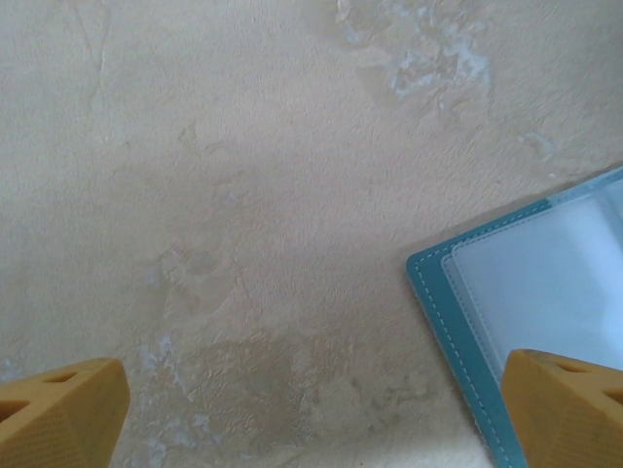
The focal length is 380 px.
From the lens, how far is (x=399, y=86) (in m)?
0.160

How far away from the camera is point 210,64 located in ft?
0.565

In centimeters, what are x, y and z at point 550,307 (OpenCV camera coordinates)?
(8.8, 2.7, 13.6)

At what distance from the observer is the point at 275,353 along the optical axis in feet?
0.475

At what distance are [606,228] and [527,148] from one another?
0.041m

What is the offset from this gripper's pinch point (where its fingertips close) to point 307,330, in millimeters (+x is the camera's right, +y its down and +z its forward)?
(-1, 3, 51)

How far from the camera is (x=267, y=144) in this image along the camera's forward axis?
0.162 metres

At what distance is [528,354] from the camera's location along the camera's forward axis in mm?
84

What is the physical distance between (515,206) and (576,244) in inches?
0.99

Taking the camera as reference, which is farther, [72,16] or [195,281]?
[72,16]

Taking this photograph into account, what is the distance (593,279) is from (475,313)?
0.143 ft

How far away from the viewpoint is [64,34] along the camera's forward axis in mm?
184

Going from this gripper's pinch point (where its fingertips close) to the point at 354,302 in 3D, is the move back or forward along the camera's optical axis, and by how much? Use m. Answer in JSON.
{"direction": "forward", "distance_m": 0.051}

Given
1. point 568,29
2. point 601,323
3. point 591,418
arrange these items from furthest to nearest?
point 568,29
point 601,323
point 591,418

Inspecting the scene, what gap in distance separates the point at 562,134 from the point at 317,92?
100mm

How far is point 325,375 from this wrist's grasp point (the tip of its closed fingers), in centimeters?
5.2

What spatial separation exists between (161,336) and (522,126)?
16.7 centimetres

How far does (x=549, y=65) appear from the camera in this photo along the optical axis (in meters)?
0.154

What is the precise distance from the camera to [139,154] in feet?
0.549

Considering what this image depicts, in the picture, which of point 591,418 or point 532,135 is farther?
point 532,135

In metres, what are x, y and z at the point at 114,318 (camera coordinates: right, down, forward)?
(-0.079, 0.035, 0.154)

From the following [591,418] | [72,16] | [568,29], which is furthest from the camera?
[72,16]

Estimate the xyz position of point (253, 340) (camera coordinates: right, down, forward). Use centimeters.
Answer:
(-2.1, 4.2, 14.7)

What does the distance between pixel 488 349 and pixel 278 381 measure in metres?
0.078

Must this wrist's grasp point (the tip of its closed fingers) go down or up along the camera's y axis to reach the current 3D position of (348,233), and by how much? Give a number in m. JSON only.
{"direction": "up", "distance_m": 0.033}

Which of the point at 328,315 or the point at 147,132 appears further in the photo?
the point at 147,132

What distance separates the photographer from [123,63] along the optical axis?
0.582 feet
